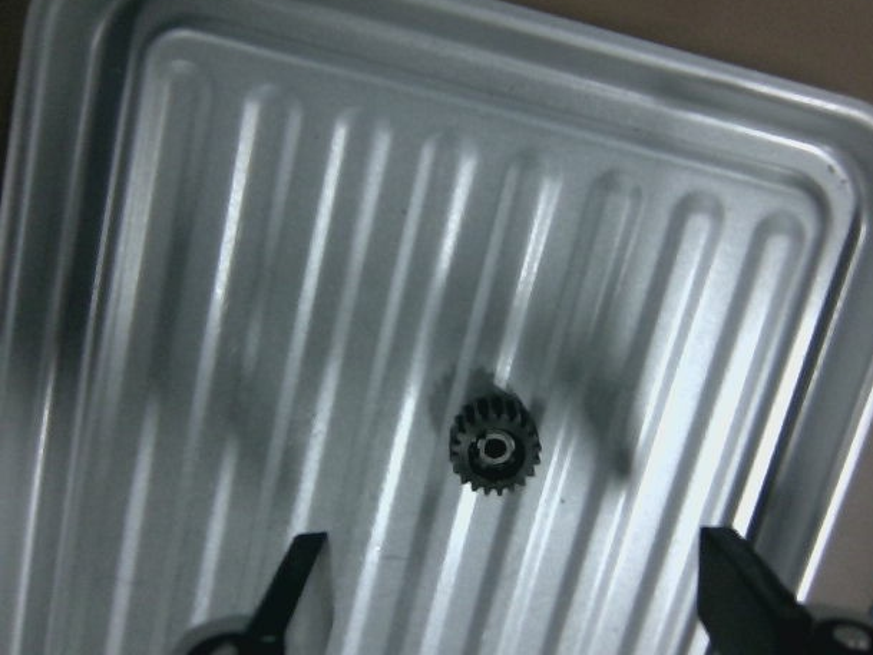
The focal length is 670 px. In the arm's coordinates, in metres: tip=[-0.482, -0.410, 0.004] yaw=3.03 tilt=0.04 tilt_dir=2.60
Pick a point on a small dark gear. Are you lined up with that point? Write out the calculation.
Small dark gear: at (495, 450)
Going straight down, the gripper lands at: (506, 531)
Error right in the picture ~ -0.003 m
Error up in the picture ~ 0.025 m
Picture right, in the arm's axes = (cos(yaw), sin(yaw)) = (cos(3.03), sin(3.03)) = (-0.994, 0.111)
Picture up, in the arm's axes = (-sin(yaw), cos(yaw)) = (-0.111, -0.994)
Move = error right * picture right + error up * picture up = -0.003 * (-0.994, 0.111) + 0.025 * (-0.111, -0.994) = (0.000, -0.025) m
Target = tip + move = (-0.482, -0.410) + (0.000, -0.025) = (-0.482, -0.435) m
Length of the move = sqrt(0.000**2 + (-0.025)**2) = 0.025 m
Lined up (within 0.02 m)? 0.025 >= 0.02, so no
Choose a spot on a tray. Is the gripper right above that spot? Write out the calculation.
Tray: at (217, 182)
Going straight down, the gripper lands at: (506, 531)
Error right in the picture ~ -0.065 m
Error up in the picture ~ 0.088 m
Picture right, in the arm's axes = (cos(yaw), sin(yaw)) = (cos(3.03), sin(3.03)) = (-0.994, 0.111)
Picture up, in the arm's axes = (-sin(yaw), cos(yaw)) = (-0.111, -0.994)
Move = error right * picture right + error up * picture up = -0.065 * (-0.994, 0.111) + 0.088 * (-0.111, -0.994) = (0.055, -0.095) m
Target = tip + move = (-0.482, -0.410) + (0.055, -0.095) = (-0.427, -0.505) m
Length of the move = sqrt(0.055**2 + (-0.095)**2) = 0.110 m
Lined up (within 0.02 m)? 0.110 >= 0.02, so no
